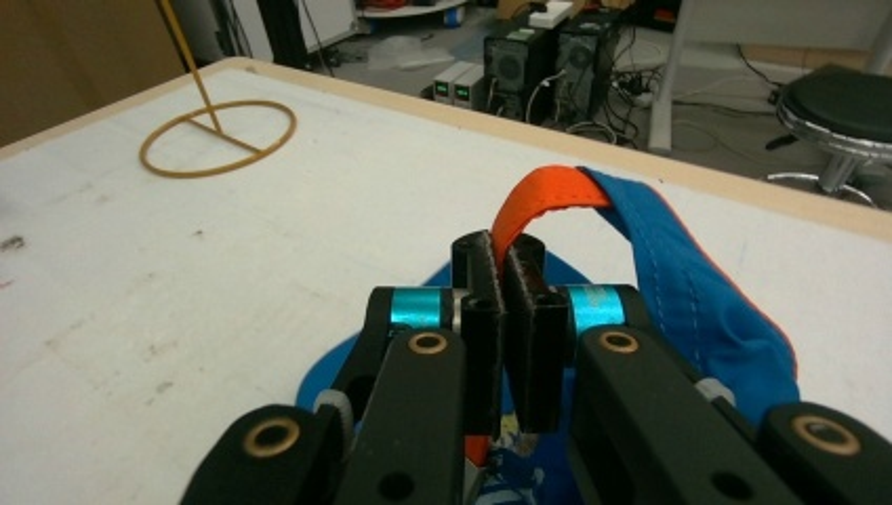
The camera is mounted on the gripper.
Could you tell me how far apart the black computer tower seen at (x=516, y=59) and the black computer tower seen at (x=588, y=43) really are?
Around 26.2 centimeters
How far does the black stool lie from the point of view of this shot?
Around 87.9 centimeters
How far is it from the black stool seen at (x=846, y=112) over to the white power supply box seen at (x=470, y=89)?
Around 116.9 centimeters
